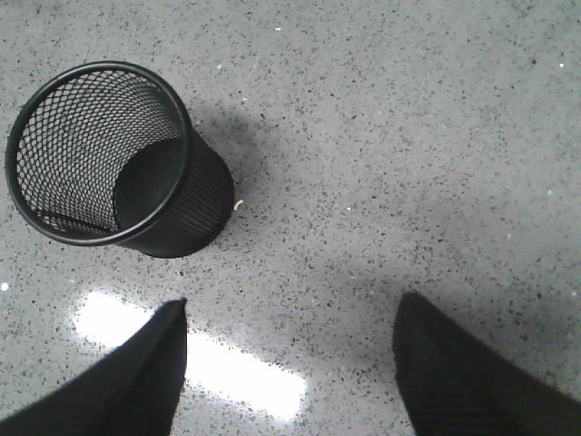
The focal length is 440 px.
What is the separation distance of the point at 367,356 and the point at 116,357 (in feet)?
0.666

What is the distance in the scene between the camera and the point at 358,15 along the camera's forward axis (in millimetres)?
314

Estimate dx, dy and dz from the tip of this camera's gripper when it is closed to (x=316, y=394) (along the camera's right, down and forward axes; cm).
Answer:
(1.2, 7.7, 14.4)

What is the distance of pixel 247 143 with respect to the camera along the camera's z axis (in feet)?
0.986

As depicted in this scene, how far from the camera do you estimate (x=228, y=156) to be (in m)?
0.299

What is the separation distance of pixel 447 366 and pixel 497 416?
19 mm

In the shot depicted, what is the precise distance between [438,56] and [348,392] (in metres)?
0.223

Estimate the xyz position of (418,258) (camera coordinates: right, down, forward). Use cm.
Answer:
(7.6, 3.0, 27.2)

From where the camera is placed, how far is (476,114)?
28.9cm

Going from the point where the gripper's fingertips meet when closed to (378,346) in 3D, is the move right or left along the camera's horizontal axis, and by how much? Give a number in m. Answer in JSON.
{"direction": "right", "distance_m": 0.049}

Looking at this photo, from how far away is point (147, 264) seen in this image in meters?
0.288

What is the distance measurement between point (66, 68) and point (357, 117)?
21.4 cm

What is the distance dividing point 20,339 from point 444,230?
0.275 metres

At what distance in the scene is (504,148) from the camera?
28.2 cm

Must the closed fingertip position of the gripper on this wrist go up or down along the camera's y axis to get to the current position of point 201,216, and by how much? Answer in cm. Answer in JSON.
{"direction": "up", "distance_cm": 2.7}

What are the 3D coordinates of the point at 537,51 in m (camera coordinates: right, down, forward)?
(0.160, -0.103, 0.295)

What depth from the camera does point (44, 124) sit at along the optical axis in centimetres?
22.5

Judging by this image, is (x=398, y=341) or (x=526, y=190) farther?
(x=526, y=190)

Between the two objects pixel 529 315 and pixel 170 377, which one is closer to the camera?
pixel 170 377

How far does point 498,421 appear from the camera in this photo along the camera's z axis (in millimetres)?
63

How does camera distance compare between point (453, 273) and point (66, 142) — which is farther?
point (453, 273)

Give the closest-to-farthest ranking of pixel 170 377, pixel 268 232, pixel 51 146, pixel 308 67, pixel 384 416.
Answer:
pixel 170 377 → pixel 51 146 → pixel 384 416 → pixel 268 232 → pixel 308 67

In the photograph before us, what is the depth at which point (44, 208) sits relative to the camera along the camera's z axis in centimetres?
21.8

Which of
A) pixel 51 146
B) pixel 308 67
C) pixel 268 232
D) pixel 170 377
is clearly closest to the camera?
pixel 170 377

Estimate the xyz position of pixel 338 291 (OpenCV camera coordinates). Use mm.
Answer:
(27, 51, 273)

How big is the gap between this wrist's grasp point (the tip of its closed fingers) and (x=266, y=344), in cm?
16.2

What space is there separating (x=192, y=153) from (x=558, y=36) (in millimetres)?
255
